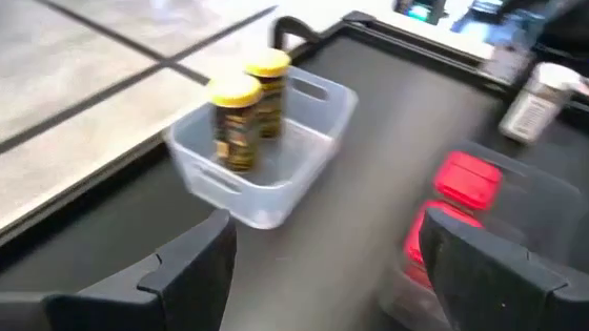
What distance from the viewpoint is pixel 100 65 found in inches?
79.02

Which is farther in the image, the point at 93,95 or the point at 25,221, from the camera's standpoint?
the point at 93,95

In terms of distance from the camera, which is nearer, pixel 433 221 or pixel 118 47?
pixel 433 221

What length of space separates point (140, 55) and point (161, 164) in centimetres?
199.5

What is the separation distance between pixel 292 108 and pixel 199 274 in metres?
0.411

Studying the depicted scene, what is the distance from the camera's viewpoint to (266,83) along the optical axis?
15.41 inches

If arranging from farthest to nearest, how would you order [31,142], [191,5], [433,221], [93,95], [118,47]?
[191,5] > [118,47] > [93,95] > [31,142] > [433,221]

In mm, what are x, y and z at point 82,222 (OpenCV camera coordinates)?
(-221, 59, 352)

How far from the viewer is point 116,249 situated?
0.334 metres

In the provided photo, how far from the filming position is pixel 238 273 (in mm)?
330

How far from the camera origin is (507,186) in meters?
0.365

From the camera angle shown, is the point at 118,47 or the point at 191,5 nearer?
the point at 118,47

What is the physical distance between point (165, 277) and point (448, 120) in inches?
22.02

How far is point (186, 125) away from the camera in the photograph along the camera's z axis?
370 mm

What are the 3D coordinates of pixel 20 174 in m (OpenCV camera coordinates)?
(-1.118, 0.038, 1.379)

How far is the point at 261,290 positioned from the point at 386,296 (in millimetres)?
114

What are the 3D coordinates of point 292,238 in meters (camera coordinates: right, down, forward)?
(-0.002, 0.077, 0.363)

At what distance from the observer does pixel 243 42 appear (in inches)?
90.63

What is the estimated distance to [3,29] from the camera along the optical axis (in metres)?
2.190

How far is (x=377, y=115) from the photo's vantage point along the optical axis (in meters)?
0.534

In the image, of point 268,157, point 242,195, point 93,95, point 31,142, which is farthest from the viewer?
point 93,95

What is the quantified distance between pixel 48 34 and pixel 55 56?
31.1cm

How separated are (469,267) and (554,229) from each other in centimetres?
42.1
